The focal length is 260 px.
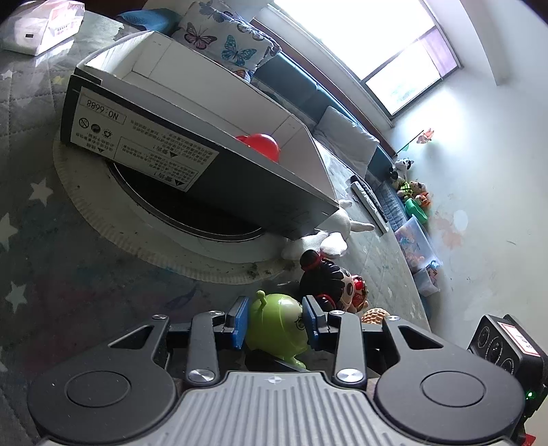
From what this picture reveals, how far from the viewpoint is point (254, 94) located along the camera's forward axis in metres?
0.322

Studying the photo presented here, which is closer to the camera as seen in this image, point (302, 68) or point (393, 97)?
point (302, 68)

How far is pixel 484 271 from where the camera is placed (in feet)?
5.000

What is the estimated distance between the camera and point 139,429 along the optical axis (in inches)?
1.50

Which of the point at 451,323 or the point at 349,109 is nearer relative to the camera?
the point at 451,323

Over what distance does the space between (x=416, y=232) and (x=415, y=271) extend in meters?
0.311

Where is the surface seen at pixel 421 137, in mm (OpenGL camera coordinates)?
(1538, 1092, -2215)

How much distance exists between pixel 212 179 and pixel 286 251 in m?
0.118

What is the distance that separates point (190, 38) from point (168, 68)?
1.301 meters

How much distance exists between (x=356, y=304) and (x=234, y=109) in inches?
12.19

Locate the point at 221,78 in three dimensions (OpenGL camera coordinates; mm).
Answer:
(-75, 222, -293)

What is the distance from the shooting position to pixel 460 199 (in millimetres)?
1851

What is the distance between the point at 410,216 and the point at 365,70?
1745 millimetres

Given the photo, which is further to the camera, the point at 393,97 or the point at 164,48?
the point at 393,97

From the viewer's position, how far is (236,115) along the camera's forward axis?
0.344 meters

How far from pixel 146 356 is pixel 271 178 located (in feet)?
0.571

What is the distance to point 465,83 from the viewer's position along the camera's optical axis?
1.946m

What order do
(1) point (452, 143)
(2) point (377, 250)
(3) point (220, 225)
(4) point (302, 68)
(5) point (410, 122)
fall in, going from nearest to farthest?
(3) point (220, 225) → (2) point (377, 250) → (4) point (302, 68) → (1) point (452, 143) → (5) point (410, 122)

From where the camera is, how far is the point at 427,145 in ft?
7.394

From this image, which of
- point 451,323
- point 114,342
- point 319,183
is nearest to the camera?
point 114,342

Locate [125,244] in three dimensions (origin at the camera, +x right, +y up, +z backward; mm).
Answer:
(-106, -2, -158)

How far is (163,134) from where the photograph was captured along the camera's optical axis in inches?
6.23

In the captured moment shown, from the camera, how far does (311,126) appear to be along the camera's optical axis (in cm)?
190.2
